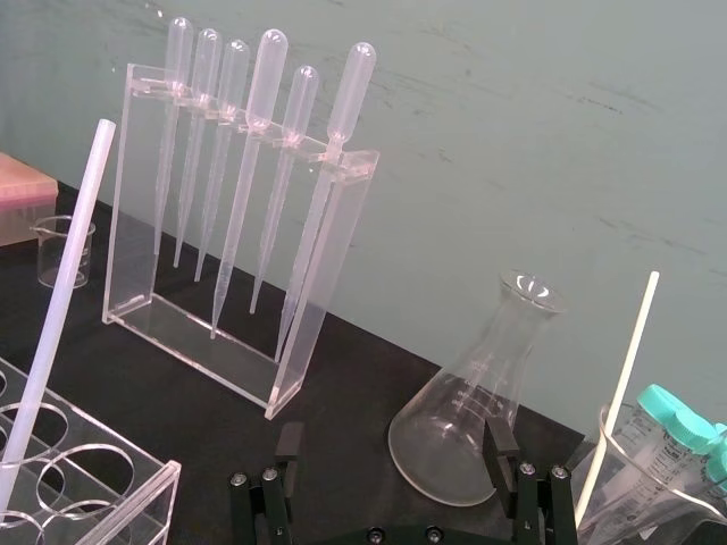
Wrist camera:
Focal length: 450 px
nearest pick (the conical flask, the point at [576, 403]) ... conical flask
